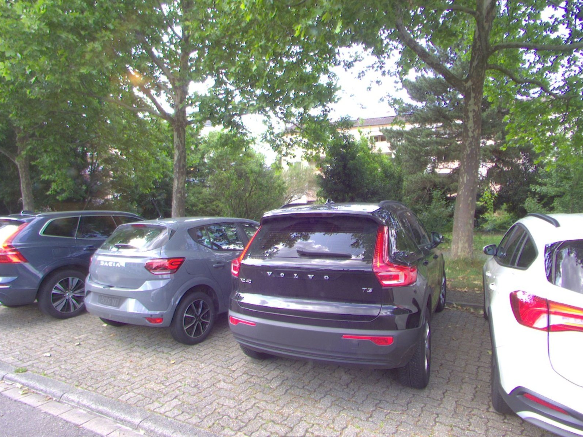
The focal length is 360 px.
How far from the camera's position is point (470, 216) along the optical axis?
27.7 feet

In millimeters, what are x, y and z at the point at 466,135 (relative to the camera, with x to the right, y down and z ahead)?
(4141, -1877, 8447)

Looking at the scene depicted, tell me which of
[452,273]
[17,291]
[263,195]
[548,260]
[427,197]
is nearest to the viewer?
[548,260]

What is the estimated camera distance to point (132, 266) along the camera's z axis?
13.5ft

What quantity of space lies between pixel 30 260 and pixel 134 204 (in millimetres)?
27446

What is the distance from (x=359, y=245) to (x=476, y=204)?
6683mm

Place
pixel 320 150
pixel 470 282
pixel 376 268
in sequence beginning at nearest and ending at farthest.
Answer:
pixel 376 268 < pixel 470 282 < pixel 320 150

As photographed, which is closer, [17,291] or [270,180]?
[17,291]

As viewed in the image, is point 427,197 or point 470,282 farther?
point 427,197

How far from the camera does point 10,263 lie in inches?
200

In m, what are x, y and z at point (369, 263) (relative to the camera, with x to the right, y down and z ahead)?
(0.60, 0.33, 2.75)

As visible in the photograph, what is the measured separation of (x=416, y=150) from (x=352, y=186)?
10.0 m

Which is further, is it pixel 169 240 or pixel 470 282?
pixel 470 282

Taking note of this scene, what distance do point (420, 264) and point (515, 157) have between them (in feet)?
72.7

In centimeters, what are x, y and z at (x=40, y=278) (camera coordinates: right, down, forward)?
(-372, 86, 530)

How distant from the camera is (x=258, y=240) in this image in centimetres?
345

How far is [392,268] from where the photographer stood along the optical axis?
2.79m

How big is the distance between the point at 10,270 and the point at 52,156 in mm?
11072

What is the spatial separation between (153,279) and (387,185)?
44.8 feet

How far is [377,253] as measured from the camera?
2.78m

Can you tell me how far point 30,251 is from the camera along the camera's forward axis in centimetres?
523

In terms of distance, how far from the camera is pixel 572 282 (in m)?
2.02

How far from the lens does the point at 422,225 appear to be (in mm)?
4773
